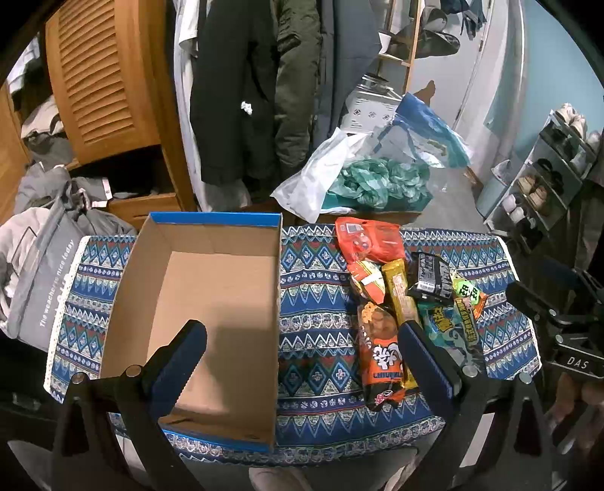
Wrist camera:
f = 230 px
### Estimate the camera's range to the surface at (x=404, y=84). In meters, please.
0.582

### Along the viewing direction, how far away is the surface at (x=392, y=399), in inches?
10.3

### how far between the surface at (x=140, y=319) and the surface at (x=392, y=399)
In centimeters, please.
39.4

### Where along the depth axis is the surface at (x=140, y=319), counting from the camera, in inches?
11.3

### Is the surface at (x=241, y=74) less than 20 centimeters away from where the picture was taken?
no

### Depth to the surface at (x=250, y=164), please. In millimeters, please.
567

